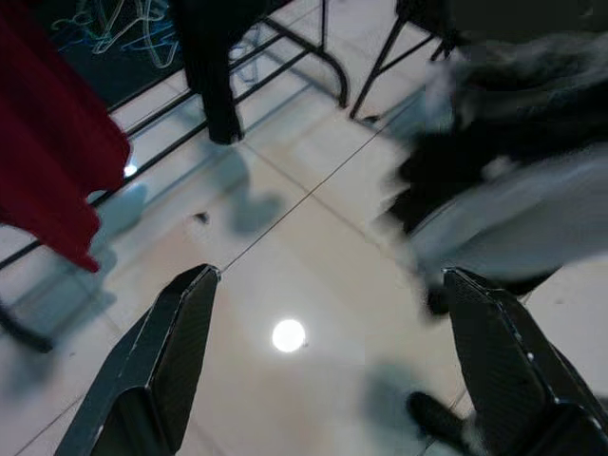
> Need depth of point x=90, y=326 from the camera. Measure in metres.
0.810 m
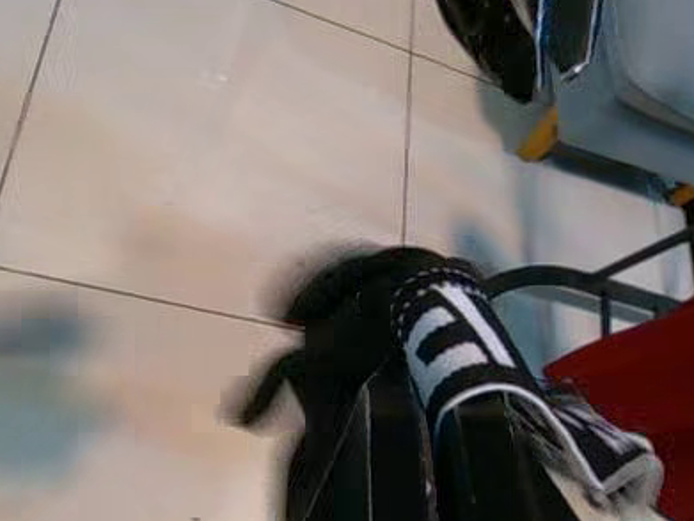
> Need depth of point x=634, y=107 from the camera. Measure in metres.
0.951 m
